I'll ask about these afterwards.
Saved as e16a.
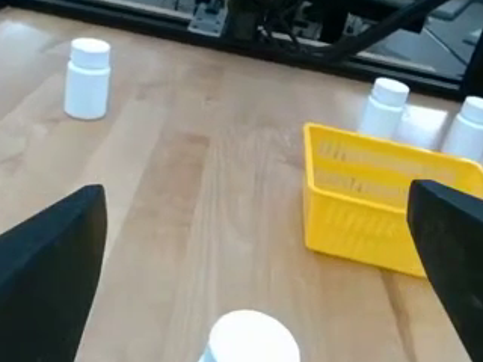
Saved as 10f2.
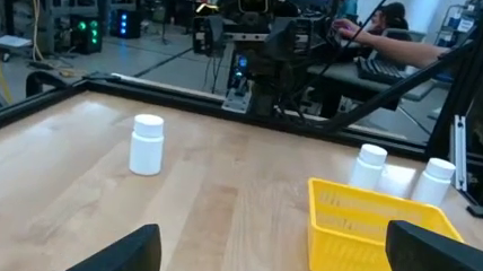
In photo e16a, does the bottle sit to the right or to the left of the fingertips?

Left.

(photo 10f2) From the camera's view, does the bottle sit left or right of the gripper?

Left.

